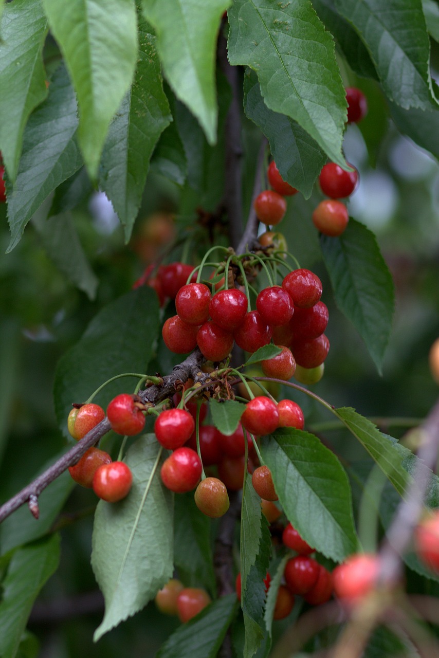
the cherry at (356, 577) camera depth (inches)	10.9
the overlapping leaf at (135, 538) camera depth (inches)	16.2
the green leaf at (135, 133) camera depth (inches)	17.2
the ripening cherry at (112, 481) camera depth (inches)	16.0
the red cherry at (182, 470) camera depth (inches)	16.2
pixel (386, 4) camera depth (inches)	19.4
